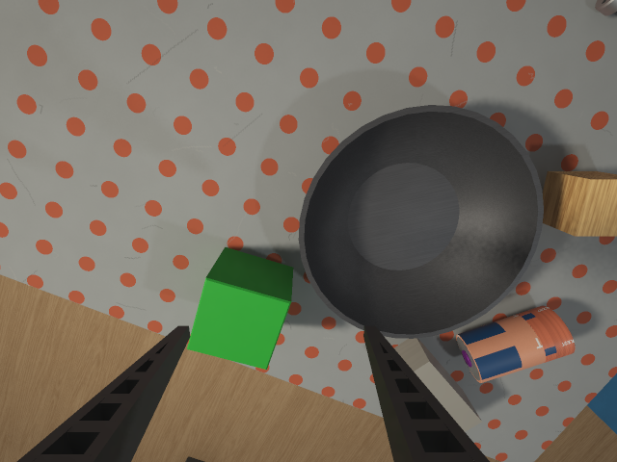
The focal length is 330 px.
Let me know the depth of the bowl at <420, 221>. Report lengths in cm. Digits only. 20.9
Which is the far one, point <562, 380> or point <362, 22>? point <562, 380>
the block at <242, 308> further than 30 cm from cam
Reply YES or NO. NO
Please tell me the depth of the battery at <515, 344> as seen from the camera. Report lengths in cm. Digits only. 20.9
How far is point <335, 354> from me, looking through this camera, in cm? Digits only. 24.4
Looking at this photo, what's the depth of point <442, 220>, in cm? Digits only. 20.9
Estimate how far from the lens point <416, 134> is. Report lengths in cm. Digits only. 17.9
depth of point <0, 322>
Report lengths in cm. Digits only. 130.0
